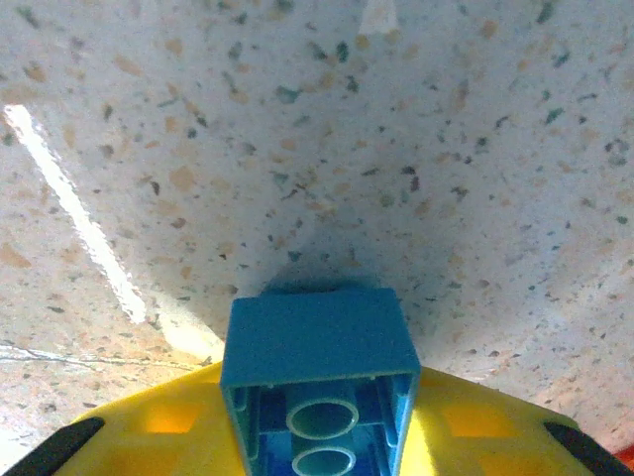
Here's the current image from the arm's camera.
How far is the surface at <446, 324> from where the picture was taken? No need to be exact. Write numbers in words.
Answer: Four inches.
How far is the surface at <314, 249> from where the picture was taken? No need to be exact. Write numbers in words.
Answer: Three inches.
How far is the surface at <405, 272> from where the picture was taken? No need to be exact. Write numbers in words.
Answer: Three inches.
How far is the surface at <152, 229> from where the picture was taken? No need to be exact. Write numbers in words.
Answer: Three inches.
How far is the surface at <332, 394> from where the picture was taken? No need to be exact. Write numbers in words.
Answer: Three inches.
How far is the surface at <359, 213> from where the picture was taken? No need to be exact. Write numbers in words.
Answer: Three inches.
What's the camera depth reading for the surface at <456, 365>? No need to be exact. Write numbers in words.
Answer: Four inches.
